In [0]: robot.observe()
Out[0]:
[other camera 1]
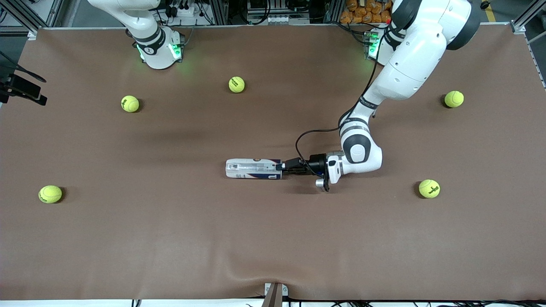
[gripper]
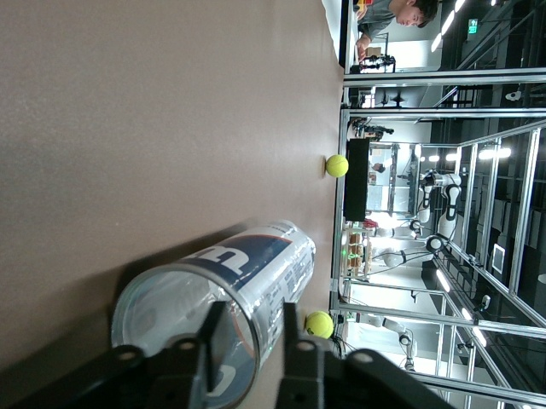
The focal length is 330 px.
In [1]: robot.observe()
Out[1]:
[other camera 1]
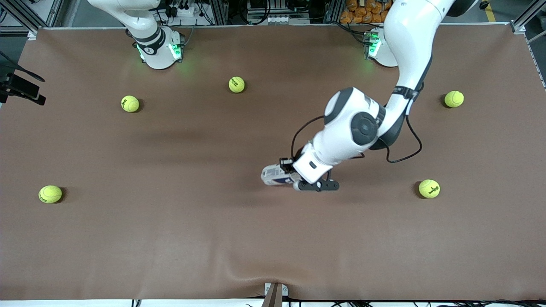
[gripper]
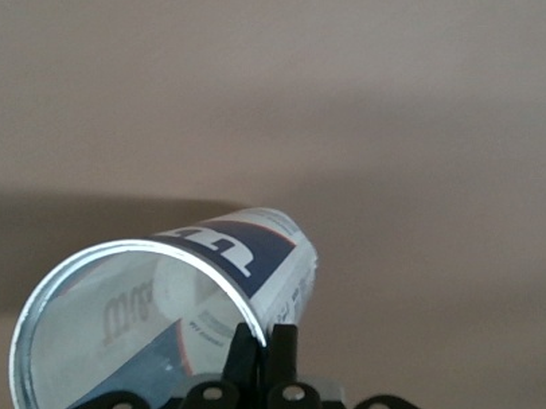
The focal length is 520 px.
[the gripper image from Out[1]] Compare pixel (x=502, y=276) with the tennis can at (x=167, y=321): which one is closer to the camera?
tennis can at (x=167, y=321)
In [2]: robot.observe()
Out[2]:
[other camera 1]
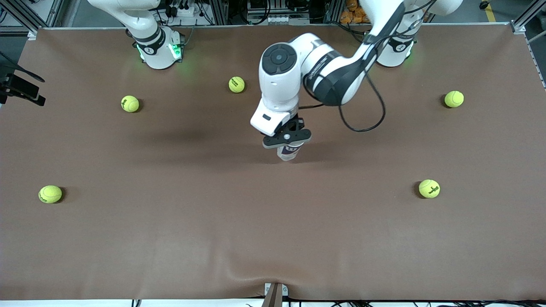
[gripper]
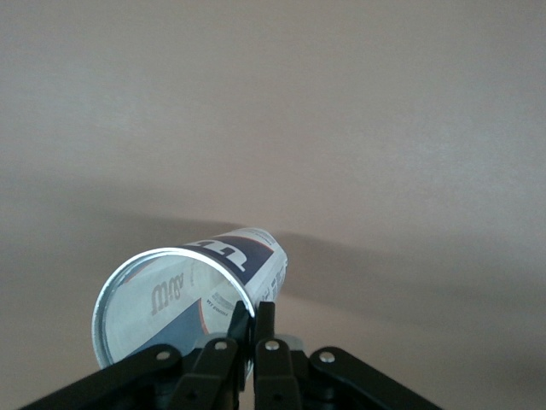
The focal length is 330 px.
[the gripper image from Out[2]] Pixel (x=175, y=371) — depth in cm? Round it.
11
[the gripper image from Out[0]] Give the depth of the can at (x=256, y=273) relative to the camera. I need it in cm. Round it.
18
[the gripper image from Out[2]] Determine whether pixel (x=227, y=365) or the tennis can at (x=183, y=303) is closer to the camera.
pixel (x=227, y=365)
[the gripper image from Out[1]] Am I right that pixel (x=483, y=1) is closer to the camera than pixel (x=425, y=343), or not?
Yes
